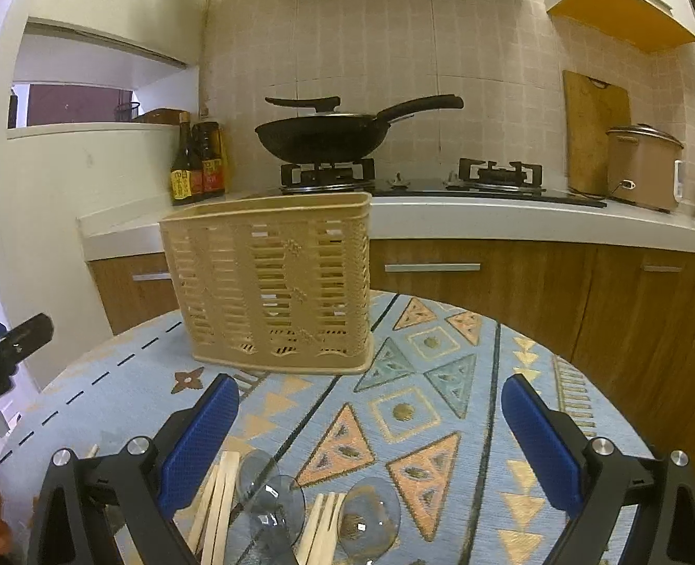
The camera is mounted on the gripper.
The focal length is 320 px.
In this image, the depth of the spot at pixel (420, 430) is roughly 8 inches.
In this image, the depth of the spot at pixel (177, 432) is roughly 3 inches.
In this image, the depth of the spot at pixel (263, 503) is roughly 6 inches.
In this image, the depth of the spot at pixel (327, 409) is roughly 9 inches.
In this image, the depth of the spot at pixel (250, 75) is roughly 35 inches.
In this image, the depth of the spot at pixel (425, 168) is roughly 38 inches.
